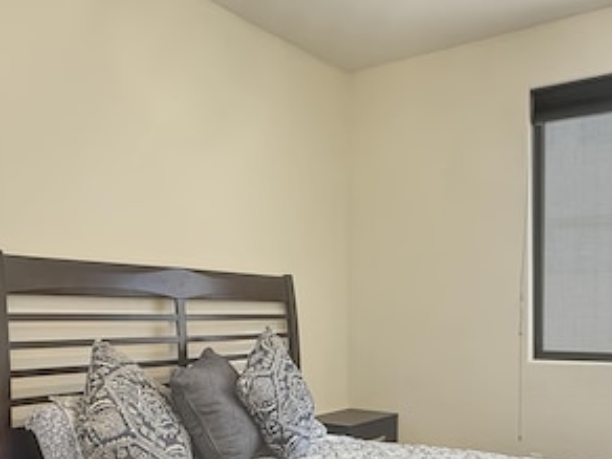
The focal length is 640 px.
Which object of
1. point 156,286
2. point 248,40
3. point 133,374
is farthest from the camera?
point 248,40

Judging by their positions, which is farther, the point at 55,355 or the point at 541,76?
the point at 541,76

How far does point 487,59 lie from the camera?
12.6 feet

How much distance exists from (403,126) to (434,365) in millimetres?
1549

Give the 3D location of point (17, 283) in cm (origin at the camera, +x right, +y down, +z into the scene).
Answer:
(-110, 23, 273)

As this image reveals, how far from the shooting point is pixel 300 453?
2.85 meters

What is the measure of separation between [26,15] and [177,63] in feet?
2.37

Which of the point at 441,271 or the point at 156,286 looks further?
the point at 441,271

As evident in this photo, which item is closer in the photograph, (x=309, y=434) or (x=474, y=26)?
(x=309, y=434)

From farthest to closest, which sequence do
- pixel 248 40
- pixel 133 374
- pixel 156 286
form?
pixel 248 40, pixel 156 286, pixel 133 374

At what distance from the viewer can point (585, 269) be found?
11.3ft

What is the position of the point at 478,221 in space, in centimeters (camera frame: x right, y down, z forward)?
(105, -5, 376)

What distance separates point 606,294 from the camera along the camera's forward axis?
3358 millimetres

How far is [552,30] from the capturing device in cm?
356

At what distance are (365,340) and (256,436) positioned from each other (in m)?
1.58

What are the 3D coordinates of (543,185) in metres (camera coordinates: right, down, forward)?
(1.41, -0.26, 3.66)

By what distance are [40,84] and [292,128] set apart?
1512 millimetres

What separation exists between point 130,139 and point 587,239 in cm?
245

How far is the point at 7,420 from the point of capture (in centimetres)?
257

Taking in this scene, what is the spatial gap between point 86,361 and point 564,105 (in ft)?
9.19

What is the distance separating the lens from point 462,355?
3741 millimetres

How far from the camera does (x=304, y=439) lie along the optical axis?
9.52 feet

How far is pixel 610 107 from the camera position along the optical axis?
3398 millimetres
